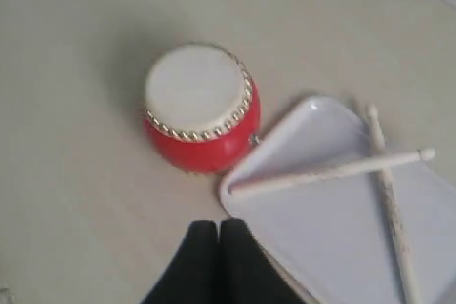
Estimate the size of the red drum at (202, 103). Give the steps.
Actual span ≈ 14.8 cm
Opposite edges: (202, 45), (202, 172)
Apparent span = 172 − 45 = 127 px
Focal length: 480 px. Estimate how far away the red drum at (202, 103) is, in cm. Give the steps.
Depth = focal length × actual span / apparent span = 480 × 14.8 / 127 = 55.9 cm
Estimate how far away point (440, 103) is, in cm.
59.7
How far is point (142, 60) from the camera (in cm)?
69.2
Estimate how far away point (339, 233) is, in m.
0.532
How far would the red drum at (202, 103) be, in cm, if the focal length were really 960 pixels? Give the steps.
Depth = focal length × actual span / apparent span = 960 × 14.8 / 127 = 111.9 cm
